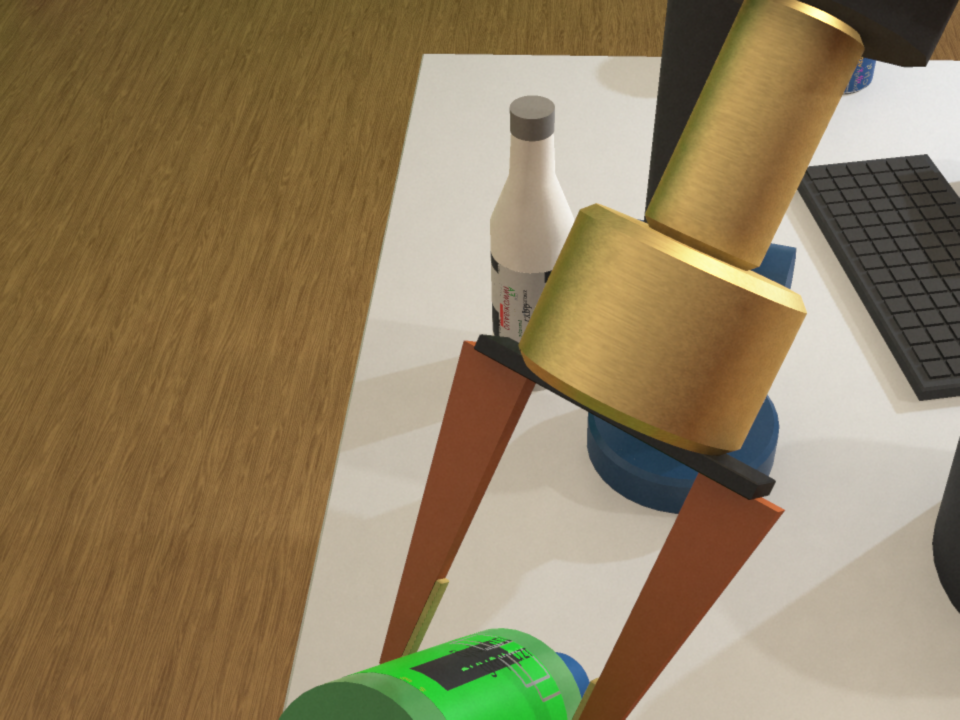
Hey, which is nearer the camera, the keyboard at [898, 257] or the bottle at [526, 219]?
bottle
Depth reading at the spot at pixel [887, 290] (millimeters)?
1034
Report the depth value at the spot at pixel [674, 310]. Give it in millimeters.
379
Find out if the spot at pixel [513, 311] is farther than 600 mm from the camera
Yes.
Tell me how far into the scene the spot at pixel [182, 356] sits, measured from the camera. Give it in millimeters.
2446
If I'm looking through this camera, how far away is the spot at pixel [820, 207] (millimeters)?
1126
